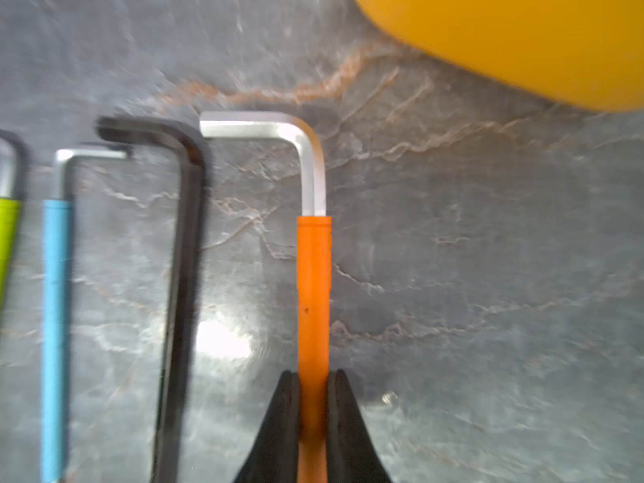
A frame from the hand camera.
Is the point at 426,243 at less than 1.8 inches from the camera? no
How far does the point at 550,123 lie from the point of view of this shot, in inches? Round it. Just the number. 4
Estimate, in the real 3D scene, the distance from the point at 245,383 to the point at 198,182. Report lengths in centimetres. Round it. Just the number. 8
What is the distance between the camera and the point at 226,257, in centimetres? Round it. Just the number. 11
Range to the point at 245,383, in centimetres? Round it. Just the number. 11
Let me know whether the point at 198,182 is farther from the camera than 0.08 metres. yes
